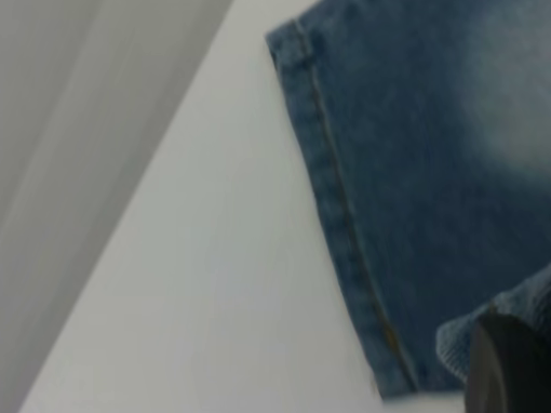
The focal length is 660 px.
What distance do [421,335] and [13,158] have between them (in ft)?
0.94

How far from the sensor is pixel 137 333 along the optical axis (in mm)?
386

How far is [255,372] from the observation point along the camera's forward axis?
340 mm

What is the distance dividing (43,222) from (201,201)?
128 mm

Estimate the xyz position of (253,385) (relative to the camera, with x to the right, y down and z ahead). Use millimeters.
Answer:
(-11, 92, 339)

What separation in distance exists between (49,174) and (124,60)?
0.298 feet

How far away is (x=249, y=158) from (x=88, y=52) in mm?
135

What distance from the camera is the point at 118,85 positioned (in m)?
0.43

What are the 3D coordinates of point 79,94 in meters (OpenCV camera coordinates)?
(-0.126, -0.072, 0.434)

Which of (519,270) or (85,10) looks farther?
(85,10)

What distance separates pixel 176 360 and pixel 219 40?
0.19m

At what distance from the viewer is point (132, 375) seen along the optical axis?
379 mm

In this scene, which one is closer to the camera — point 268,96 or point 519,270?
point 519,270

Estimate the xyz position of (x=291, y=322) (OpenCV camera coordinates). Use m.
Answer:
(0.008, 0.059, 0.336)

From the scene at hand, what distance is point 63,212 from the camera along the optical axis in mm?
445

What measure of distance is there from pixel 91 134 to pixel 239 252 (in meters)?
0.14

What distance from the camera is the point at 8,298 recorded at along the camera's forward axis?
1.489ft

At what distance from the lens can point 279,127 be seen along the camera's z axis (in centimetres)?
36.8

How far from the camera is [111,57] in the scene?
43.2 centimetres

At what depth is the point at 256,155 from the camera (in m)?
0.37
